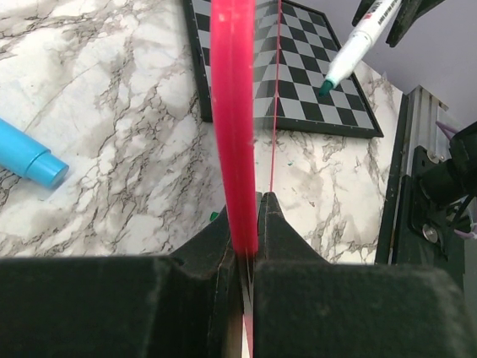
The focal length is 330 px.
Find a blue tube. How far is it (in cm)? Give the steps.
Location: (20, 154)
Opposite edges: (13, 172), (33, 140)
Span in pixels = sqrt((33 - 13)**2 + (172 - 140)**2) = 38 px
True span ~ 3.0 cm
Depth = focal length * true span / span in pixels = 330 * 3.0 / 38 = 26.1 cm
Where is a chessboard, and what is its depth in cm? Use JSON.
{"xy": [309, 41], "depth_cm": 59.8}
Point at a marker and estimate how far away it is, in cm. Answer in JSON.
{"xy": [371, 26], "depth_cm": 12.5}
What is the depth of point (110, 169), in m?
0.325
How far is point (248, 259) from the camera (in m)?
0.085
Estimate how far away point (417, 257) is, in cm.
46.7
